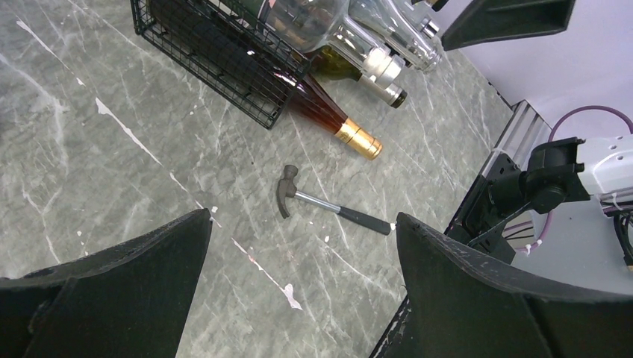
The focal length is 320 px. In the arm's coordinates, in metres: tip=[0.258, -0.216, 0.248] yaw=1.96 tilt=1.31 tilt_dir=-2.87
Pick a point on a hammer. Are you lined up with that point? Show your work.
Hammer: pixel (372, 223)
Spot straight below the gripper: (225, 273)
Error right in the image ~ 0.185 m
Error up in the image ~ 0.074 m
Image right, in the arm's axes = (cos(yaw), sin(yaw)) = (cos(1.96), sin(1.96)) = (-0.379, 0.925)
Image up, in the arm's axes = (-sin(yaw), cos(yaw)) = (-0.925, -0.379)
Move = error right * image right + error up * image up = 0.185 * (-0.379, 0.925) + 0.074 * (-0.925, -0.379) = (-0.139, 0.143) m
Goal = tip + move = (0.258, -0.216) + (-0.139, 0.143) = (0.119, -0.073) m
Length of the move = sqrt((-0.139)**2 + 0.143**2) = 0.199 m
Lined up (within 0.02 m)? 0.199 >= 0.02, so no
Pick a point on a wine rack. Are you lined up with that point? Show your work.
Wine rack: pixel (242, 96)
Spot straight below the gripper: (225, 273)
Error right in the image ~ -0.007 m, ignoring height (the point only appears right of the landing spot because of the viewpoint)
Error up in the image ~ 0.213 m
Image right, in the arm's axes = (cos(yaw), sin(yaw)) = (cos(1.96), sin(1.96)) = (-0.379, 0.925)
Image up, in the arm's axes = (-sin(yaw), cos(yaw)) = (-0.925, -0.379)
Move = error right * image right + error up * image up = -0.007 * (-0.379, 0.925) + 0.213 * (-0.925, -0.379) = (-0.194, -0.087) m
Goal = tip + move = (0.258, -0.216) + (-0.194, -0.087) = (0.064, -0.303) m
Length of the move = sqrt((-0.194)**2 + (-0.087)**2) = 0.213 m
Lined up (within 0.02 m)? 0.213 >= 0.02, so no
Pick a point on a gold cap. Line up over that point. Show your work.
Gold cap: pixel (352, 134)
Spot straight below the gripper: (225, 273)
Error right in the image ~ 0.132 m
Error up in the image ~ 0.174 m
Image right, in the arm's axes = (cos(yaw), sin(yaw)) = (cos(1.96), sin(1.96)) = (-0.379, 0.925)
Image up, in the arm's axes = (-sin(yaw), cos(yaw)) = (-0.925, -0.379)
Move = error right * image right + error up * image up = 0.132 * (-0.379, 0.925) + 0.174 * (-0.925, -0.379) = (-0.211, 0.056) m
Goal = tip + move = (0.258, -0.216) + (-0.211, 0.056) = (0.047, -0.160) m
Length of the move = sqrt((-0.211)**2 + 0.056**2) = 0.218 m
Lined up before the move (within 0.02 m)? 0.218 >= 0.02, so no
